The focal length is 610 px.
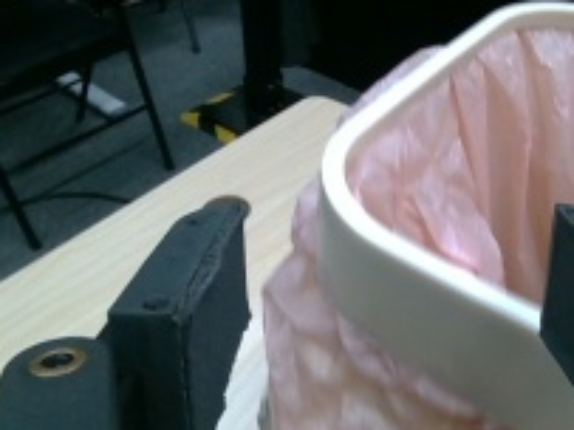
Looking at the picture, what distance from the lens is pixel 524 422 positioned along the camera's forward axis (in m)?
0.121

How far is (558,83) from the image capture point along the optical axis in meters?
0.238

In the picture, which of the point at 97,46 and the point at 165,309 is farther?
the point at 97,46

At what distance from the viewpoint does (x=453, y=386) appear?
5.25 inches

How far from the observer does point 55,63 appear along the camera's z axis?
1.403 metres

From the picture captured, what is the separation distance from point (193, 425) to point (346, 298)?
8.0cm

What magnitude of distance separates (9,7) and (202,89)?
2.184ft

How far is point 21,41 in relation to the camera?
145.1cm

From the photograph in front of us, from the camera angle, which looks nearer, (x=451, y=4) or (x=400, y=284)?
(x=400, y=284)

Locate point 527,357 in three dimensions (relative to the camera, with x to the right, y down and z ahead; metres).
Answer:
(0.044, 0.026, 0.109)

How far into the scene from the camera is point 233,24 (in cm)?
253.0

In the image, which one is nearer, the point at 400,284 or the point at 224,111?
the point at 400,284

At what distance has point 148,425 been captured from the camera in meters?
0.076

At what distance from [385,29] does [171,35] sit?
1153mm

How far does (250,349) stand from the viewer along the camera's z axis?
49.3 centimetres

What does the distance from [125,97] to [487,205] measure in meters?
1.946

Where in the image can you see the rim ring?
(425,292)

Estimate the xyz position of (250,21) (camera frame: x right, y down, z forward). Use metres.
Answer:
(-0.099, -0.550, 1.762)
